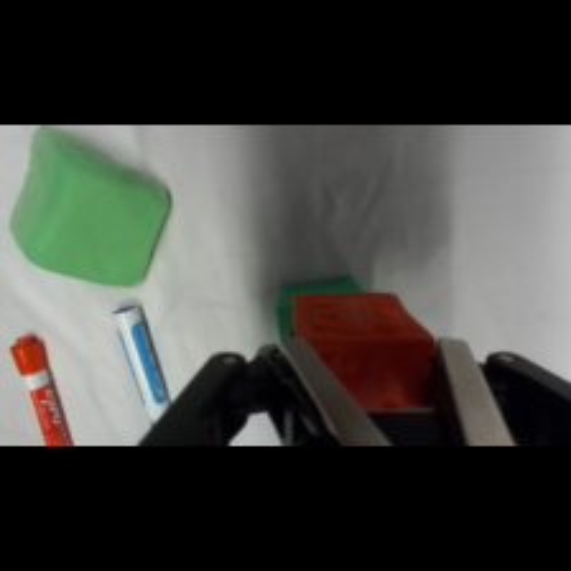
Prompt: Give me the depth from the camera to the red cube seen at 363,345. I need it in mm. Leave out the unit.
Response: 113

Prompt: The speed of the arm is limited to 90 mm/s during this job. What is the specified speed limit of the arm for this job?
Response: The speed limit of the arm is 90 mm/s.

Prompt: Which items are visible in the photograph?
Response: Red cube, green cube, light green rounded object, two markers, gripper.

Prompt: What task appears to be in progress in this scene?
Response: The gripper appears to be stacking a red cube on a green cube.

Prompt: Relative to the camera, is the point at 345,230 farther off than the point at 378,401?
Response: yep

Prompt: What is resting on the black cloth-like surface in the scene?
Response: The cloth-like surface is not black; it is white or light grey.

